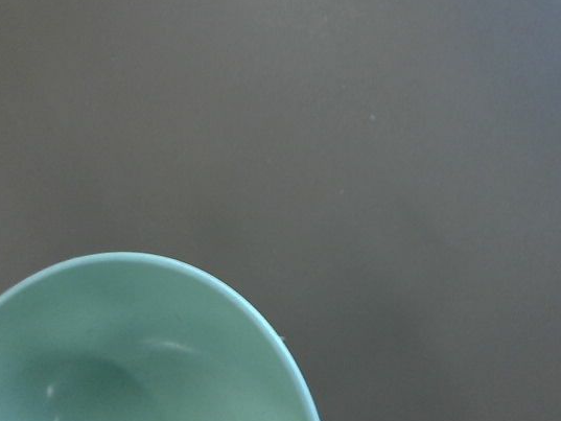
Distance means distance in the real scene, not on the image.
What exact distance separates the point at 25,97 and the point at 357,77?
8.07 inches

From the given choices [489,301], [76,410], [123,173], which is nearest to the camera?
[76,410]

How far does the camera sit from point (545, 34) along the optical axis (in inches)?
9.44

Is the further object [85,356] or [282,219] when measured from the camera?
[282,219]

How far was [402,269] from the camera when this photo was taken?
0.23m

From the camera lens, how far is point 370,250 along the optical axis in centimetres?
23.8

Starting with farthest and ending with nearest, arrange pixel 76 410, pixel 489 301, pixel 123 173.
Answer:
pixel 123 173 > pixel 489 301 > pixel 76 410

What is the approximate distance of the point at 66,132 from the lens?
0.29m

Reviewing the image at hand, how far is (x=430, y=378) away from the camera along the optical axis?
0.729 ft

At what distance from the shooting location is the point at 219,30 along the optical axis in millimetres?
279

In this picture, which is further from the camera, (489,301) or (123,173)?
(123,173)

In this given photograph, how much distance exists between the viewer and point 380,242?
9.36 inches

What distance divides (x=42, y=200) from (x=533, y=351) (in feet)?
0.88

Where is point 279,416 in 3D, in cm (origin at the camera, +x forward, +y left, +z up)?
(19.6, 0.0, -8.2)

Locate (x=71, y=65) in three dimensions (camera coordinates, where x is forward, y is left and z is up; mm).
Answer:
(296, 130, 90)

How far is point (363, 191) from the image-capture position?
0.24 metres

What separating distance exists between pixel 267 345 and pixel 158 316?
0.175 ft

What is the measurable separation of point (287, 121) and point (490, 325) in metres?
0.14

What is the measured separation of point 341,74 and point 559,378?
0.18 m

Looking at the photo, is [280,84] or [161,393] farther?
[280,84]

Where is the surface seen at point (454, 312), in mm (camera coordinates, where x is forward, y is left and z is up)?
(225, -80, -47)

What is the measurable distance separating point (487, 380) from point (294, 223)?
114mm

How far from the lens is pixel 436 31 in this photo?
0.25 meters
